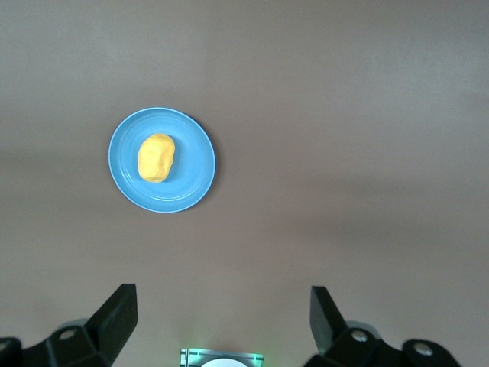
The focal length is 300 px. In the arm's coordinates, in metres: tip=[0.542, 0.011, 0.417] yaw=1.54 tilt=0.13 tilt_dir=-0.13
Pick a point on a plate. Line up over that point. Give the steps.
Plate: at (187, 183)
Going straight down, the gripper lands at: (241, 163)
Error right in the picture ≈ -0.105 m
Error up in the picture ≈ -0.038 m
Picture right, in the arm's axes = (cos(yaw), sin(yaw)) = (cos(1.54), sin(1.54)) = (0.031, 1.000)
Picture up, in the arm's axes = (-sin(yaw), cos(yaw)) = (-1.000, 0.031)
Move = error right × picture right + error up × picture up = -0.105 × (0.031, 1.000) + (-0.038) × (-1.000, 0.031) = (0.035, -0.106) m
Target = tip + move = (0.542, 0.011) + (0.035, -0.106) = (0.577, -0.095) m
Distance to move = √(0.035² + (-0.106)²) = 0.112 m
Lined up already (within 0.02 m)? 0.112 ≥ 0.02, so no
